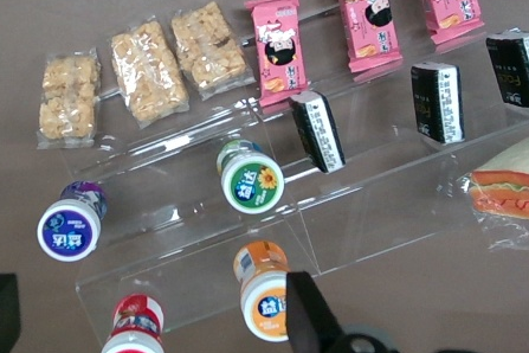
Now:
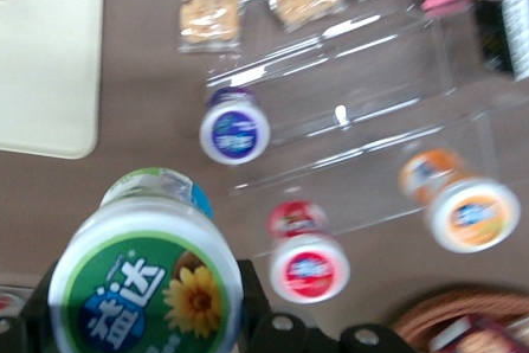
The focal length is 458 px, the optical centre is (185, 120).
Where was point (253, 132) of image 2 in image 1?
[82, 230]
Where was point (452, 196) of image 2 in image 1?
[254, 289]
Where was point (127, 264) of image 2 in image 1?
out of view
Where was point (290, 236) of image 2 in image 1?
[115, 333]
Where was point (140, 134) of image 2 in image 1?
[9, 226]
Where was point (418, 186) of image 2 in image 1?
[240, 278]
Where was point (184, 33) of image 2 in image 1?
[42, 130]
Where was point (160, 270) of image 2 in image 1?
out of view
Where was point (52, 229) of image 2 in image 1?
out of view
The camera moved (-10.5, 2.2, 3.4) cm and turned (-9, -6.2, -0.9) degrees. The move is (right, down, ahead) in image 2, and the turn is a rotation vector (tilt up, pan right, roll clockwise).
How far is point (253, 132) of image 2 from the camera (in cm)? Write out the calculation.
Match in image 1: (82, 230)
Lens distortion: small
Without the rotation = (82, 230) rotated by (9, 6.2, 0.9) degrees = (134, 154)
Parallax in x = 134 - 253 = -119 px
Pixels from centre = 134 - 185 = -51 px
Depth = (focal length * move right - pixels from centre * move ahead) / parallax = (458 * (-10.5) - (-51) * 3.4) / (-119) = (-4809 - (-173.4)) / (-119) = -4635.6 / (-119) = 39.0 cm
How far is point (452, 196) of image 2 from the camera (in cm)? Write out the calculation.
Match in image 1: (254, 289)
Lens distortion: small
Without the rotation = (254, 289) rotated by (9, 6.2, 0.9) degrees = (299, 215)
Parallax in x = 299 - 452 = -153 px
Pixels from centre = 299 - 185 = 114 px
Depth = (focal length * move right - pixels from centre * move ahead) / parallax = (458 * (-10.5) - 114 * 3.4) / (-153) = (-4809 - 387.6) / (-153) = -5196.6 / (-153) = 34.0 cm
